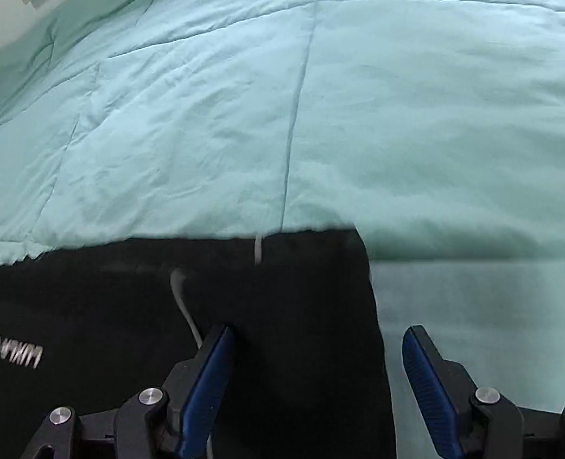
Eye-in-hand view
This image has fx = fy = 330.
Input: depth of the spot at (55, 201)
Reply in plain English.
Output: The spot at (55, 201) sits about 360 millimetres away.
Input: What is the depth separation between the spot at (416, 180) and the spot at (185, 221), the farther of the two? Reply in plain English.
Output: Approximately 51 millimetres.
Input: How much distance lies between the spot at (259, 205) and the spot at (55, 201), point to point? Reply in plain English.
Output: Just about 300 millimetres.
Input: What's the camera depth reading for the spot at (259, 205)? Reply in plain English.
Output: 246 millimetres, roughly.
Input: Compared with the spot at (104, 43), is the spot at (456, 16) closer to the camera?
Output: Yes
